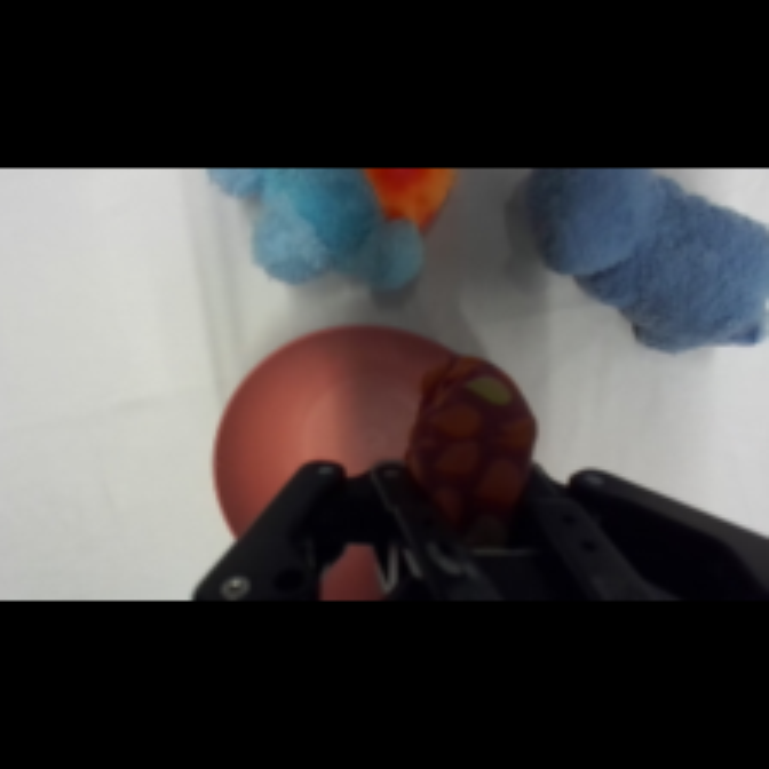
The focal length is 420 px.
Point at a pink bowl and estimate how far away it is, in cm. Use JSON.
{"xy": [317, 420], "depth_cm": 29.3}
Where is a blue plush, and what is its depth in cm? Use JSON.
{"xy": [660, 248], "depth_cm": 22.2}
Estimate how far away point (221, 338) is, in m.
0.287
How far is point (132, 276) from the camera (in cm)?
28.0
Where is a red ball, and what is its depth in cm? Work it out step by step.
Pixel: (472, 444)
Opposite edges: (414, 429), (531, 458)
Size in the image = √((531 − 414)² + (458 − 429)²) = 121 px
True size ≈ 3.2 cm
Depth = focal length × true size ÷ size in the image = 420 × 3.2 ÷ 121 = 11.1 cm
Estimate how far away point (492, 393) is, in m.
0.115
